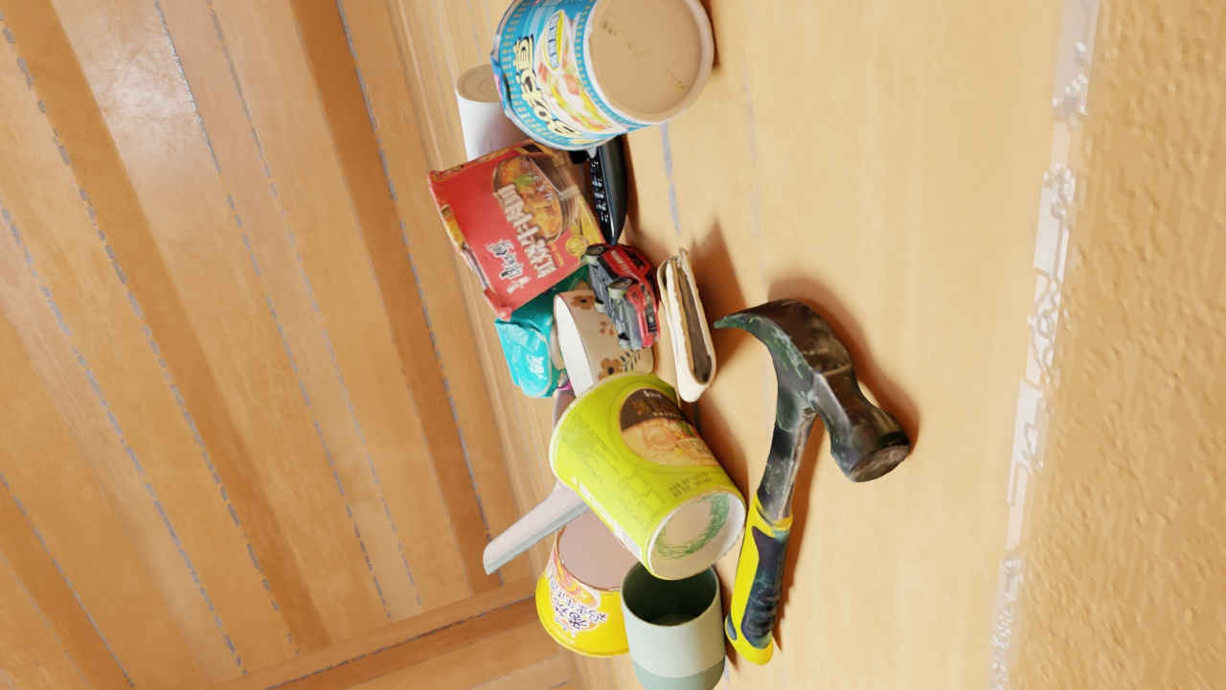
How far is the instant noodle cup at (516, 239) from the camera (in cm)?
73.0
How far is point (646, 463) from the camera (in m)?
0.57
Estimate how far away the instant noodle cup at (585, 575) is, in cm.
92.1
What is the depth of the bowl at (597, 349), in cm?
73.4
